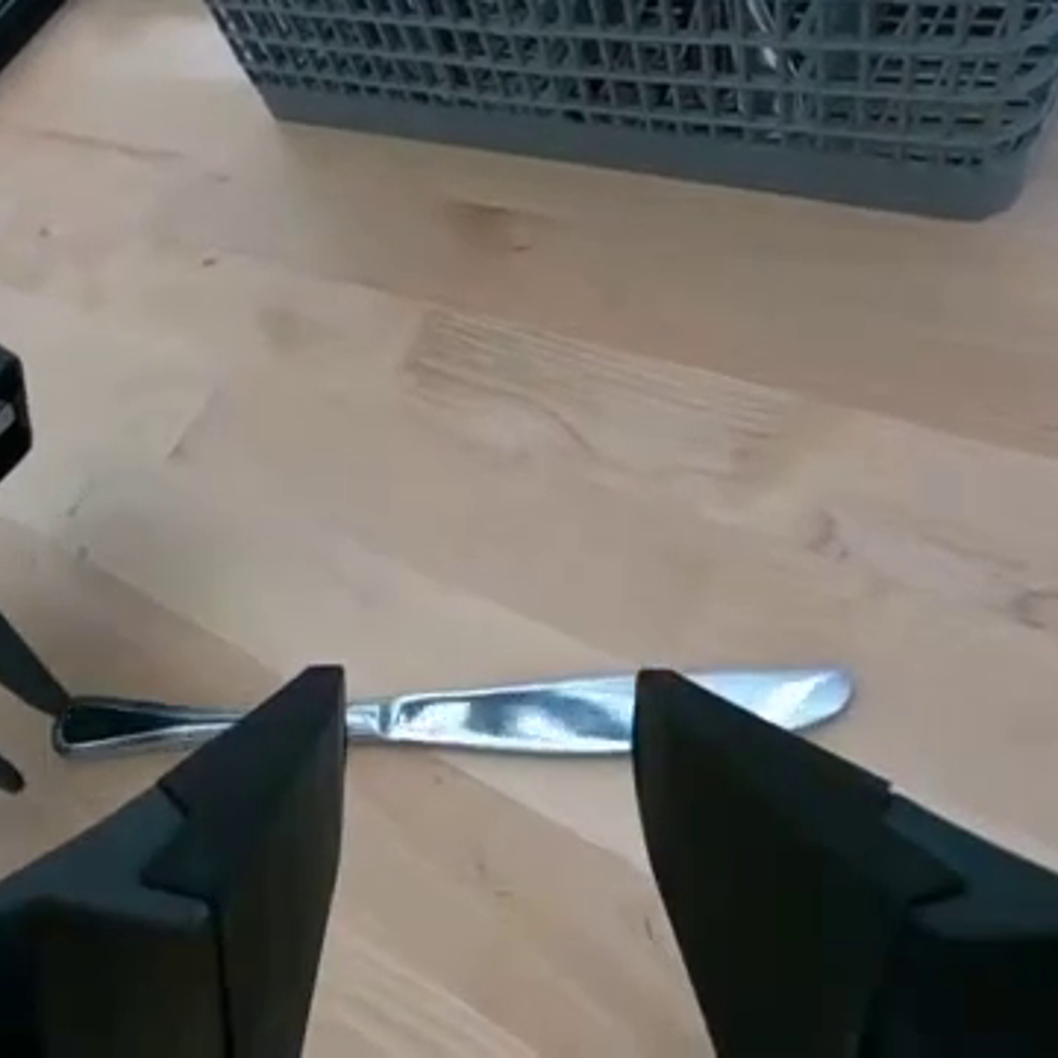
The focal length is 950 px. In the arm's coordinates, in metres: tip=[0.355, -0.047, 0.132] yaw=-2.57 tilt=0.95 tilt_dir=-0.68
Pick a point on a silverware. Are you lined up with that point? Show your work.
Silverware: at (565, 718)
Spot straight below the gripper: (697, 890)
Error right in the picture ≈ -0.027 m
Error up in the picture ≈ 0.046 m
Picture right, in the arm's axes = (cos(yaw), sin(yaw)) = (cos(-2.57), sin(-2.57)) = (-0.841, -0.541)
Picture up, in the arm's axes = (-sin(yaw), cos(yaw)) = (0.541, -0.841)
Move = error right · picture right + error up · picture up = -0.027 · (-0.841, -0.541) + 0.046 · (0.541, -0.841) = (0.048, -0.024) m
Target = tip + move = (0.355, -0.047) + (0.048, -0.024) = (0.403, -0.071) m
Distance to move = √(0.048² + (-0.024)²) = 0.054 m
Lined up (within 0.02 m)? 0.054 ≥ 0.02, so no
